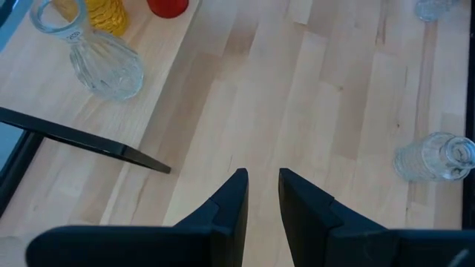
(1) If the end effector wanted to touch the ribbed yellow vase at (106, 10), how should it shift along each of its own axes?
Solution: You'd move 0.155 meters left, 0.095 meters up and 0.191 meters forward.
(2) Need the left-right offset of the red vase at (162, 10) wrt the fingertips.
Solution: It's 0.105 meters left.
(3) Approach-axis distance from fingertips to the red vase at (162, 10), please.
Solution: 0.225 meters in the pointing direction.
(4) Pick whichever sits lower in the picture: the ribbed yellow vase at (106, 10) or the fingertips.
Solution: In the picture, the fingertips appear lower than the ribbed yellow vase at (106, 10).
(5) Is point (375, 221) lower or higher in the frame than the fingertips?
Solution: In the frame, point (375, 221) appears lower than the fingertips.
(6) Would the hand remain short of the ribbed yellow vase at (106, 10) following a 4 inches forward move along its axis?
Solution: Yes
